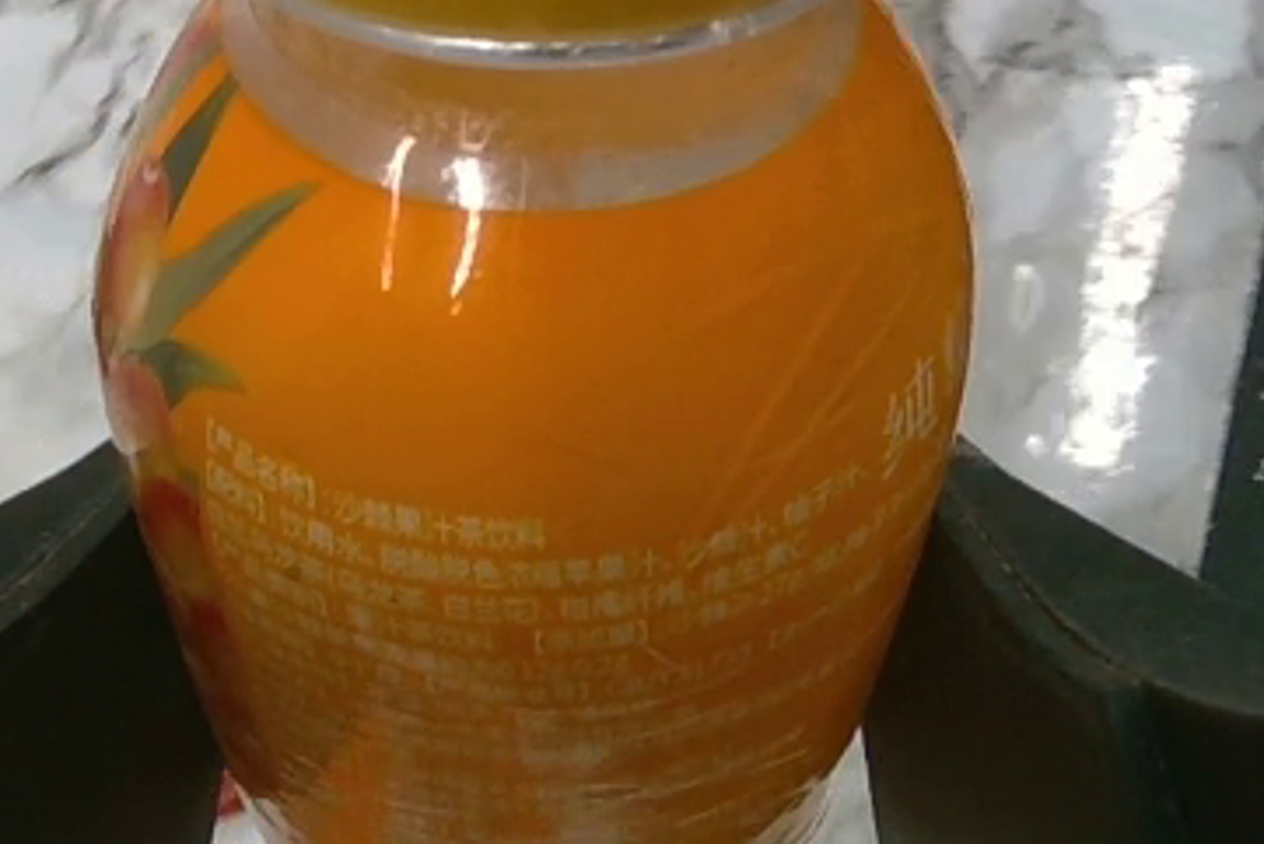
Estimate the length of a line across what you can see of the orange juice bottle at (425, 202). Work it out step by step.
Actual size ≈ 5.3 cm
Endpoints: (123, 172), (970, 257)
Size in the image = √((970 - 123)² + (257 - 172)²) = 851 px
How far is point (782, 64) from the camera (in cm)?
7.2
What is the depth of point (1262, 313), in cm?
26.6
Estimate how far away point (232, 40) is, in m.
0.077
